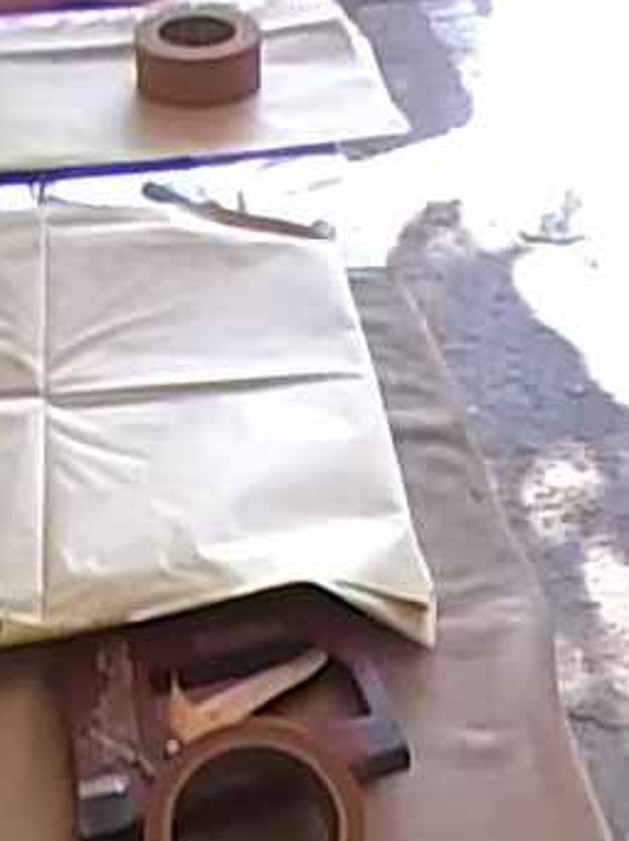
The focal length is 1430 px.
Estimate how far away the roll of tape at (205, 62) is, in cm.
133.7
